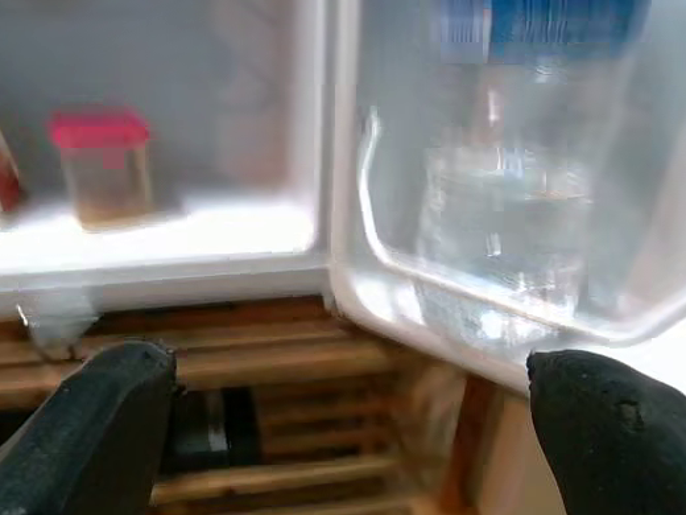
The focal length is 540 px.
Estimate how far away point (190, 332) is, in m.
0.374
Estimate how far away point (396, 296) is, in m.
0.224
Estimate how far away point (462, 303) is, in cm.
20.3
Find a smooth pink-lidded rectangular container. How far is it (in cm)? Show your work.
Location: (100, 144)
Endpoints: (65, 170), (147, 167)
Size in the image = √((147 - 65)² + (170 - 167)²) = 82 px
Physical size ≈ 5.6 cm
Depth = focal length × physical size / size in the image = 540 × 5.6 / 82 = 36.9 cm
